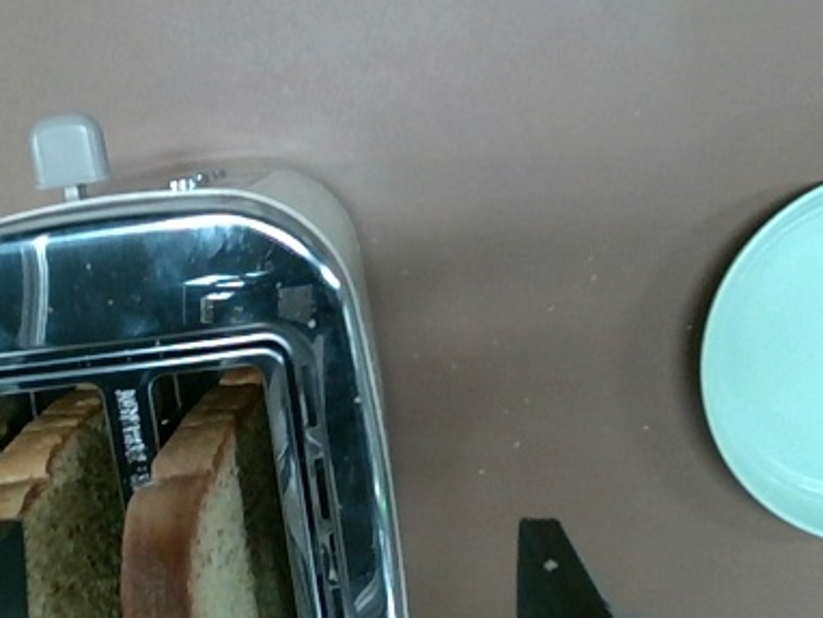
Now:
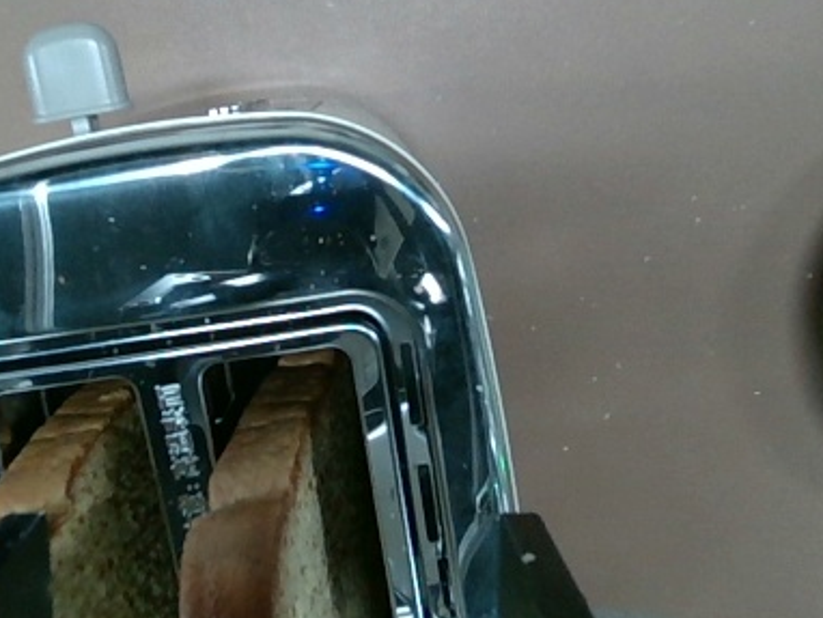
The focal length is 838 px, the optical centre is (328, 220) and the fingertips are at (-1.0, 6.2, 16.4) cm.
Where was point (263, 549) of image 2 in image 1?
[186, 508]
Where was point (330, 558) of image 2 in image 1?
[249, 534]
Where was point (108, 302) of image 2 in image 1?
[84, 327]
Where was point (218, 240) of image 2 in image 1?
[165, 283]
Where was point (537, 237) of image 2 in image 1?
[457, 290]
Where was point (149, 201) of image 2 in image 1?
[117, 253]
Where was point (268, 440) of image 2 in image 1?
[199, 435]
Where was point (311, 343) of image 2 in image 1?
[234, 362]
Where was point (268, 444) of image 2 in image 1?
[199, 437]
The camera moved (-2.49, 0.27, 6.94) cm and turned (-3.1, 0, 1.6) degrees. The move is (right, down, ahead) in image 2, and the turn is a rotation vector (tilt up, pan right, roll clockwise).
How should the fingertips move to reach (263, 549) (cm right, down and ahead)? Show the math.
In image 1: (186, 508)
Lens distortion: small
Without the rotation = (186, 508) rotated by (3.1, 0, -1.6) degrees = (196, 462)
Disparity in y = 462 - 549 = -87 px
Pixels from centre = 462 - 220 = 242 px
Depth = (focal length × move down - pixels from centre × move ahead) / disparity = (838 × 0.27 - 242 × 6.94) / (-87) = (226.26 - 1679.48) / (-87) = -1453.22 / (-87) = 16.7 cm
Right of the camera = (x - centre x) × depth / focal length = (263 - 328) × 16.7 / 838 = -1.3 cm
Down from the camera = (y - centre y) × depth / focal length = (549 - 220) × 16.7 / 838 = 6.6 cm
Offset = (right, down, depth) - fingertips = (-1.3, 6.6, 16.7) - (-1.0, 6.2, 16.4) = (-0.3, 0.4, 0.3) cm
Is that point where the fingertips would close? yes
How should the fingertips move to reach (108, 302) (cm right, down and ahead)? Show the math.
In image 1: (84, 327)
Lens distortion: small, but the shift is too small to rely on once the turn is undone
Depth ≈ 19.3 cm
Right of the camera = (x - centre x) × depth / focal length = (108 - 328) × 19.3 / 838 = -5.1 cm
Down from the camera = (y - centre y) × depth / focal length = (302 - 220) × 19.3 / 838 = 1.9 cm
Offset = (right, down, depth) - fingertips = (-5.1, 1.9, 19.3) - (-1.0, 6.2, 16.4) = (-4.1, -4.3, 2.9) cm
Is that point where the fingertips would close? no
